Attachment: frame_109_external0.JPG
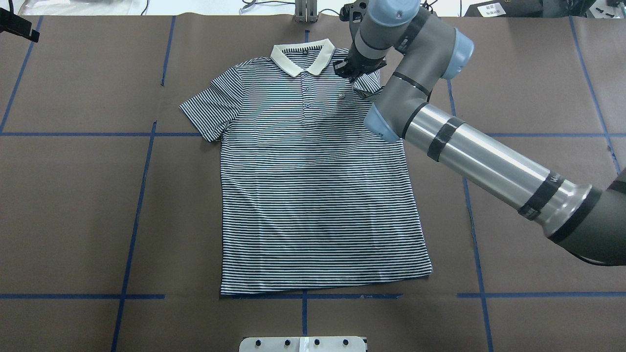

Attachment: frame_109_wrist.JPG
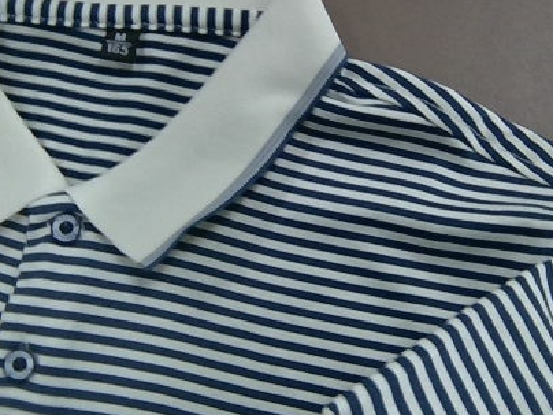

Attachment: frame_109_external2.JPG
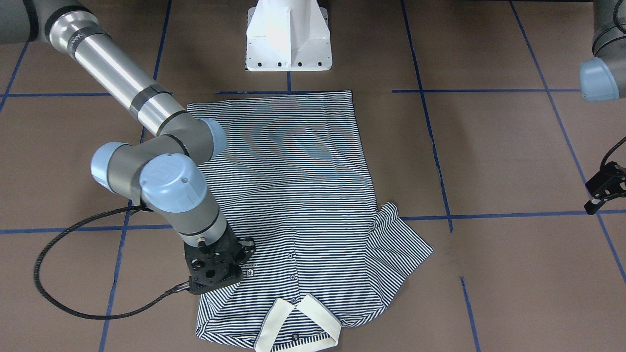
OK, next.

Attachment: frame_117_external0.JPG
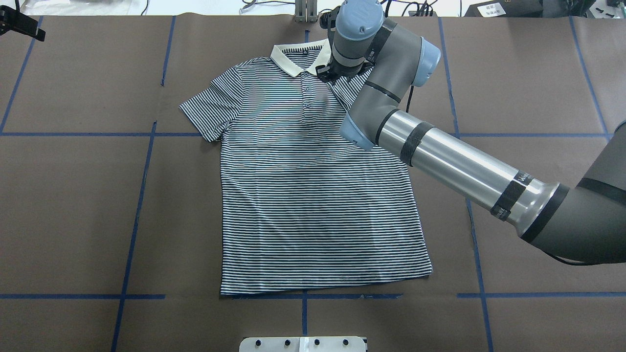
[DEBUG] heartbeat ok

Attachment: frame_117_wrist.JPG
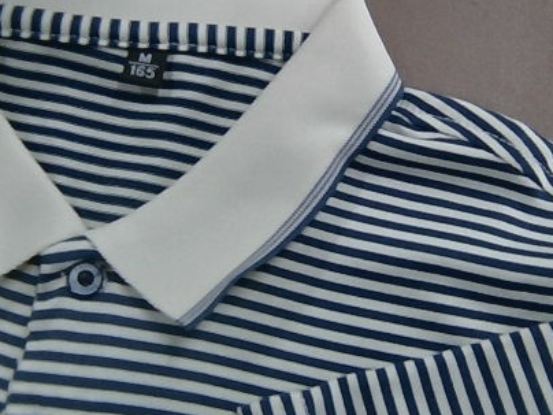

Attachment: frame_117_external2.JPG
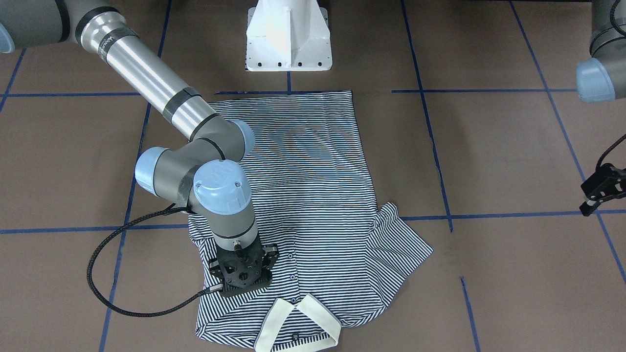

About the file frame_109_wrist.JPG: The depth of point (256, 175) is 23.5 centimetres.
